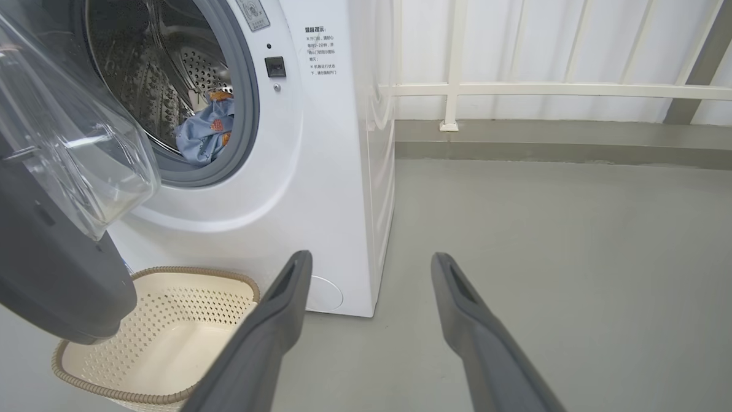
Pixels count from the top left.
Prompt: What is the depth separation between the point at (182,368) and the point at (452,142), the farther of the two in cm? A rough figure will do. Tell me briefly.
Response: About 51 cm.

Prompt: Is the point at (529,45) more distant from the camera than 40 cm? Yes or no?
Response: yes

Prompt: Which is nearer in depth, the point at (165,220) or the point at (192,66)? Tell me briefly.
Response: The point at (165,220), by the look of it.

Prompt: Does the point at (599,358) fall at a range of less than 100 cm from the camera? Yes or no?
Response: yes

Prompt: Camera distance of the point at (239,300) in cm? A rough figure will do. Answer in a sentence.
Response: The depth is 54 cm.

Prompt: The point at (182,368) from the point at (452,142), distance in cm? A rough figure will do. Tell me briefly.
Response: Approximately 95 cm.

